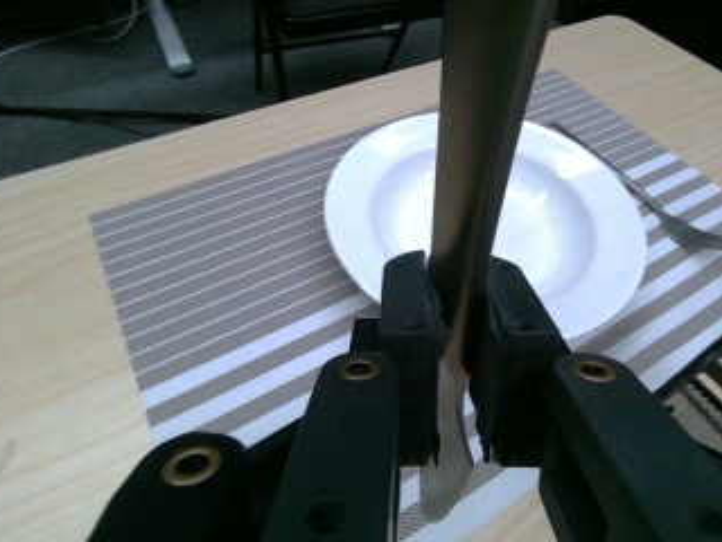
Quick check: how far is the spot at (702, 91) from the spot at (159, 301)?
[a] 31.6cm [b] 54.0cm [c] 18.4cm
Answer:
[b]
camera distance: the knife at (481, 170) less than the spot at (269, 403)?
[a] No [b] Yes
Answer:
[b]
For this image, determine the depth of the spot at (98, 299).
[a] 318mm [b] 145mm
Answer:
[a]
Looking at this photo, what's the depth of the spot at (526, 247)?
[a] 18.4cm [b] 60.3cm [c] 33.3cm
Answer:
[c]
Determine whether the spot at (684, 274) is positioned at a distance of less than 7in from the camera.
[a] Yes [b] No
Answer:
[b]
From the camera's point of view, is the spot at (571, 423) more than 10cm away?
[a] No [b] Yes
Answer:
[a]
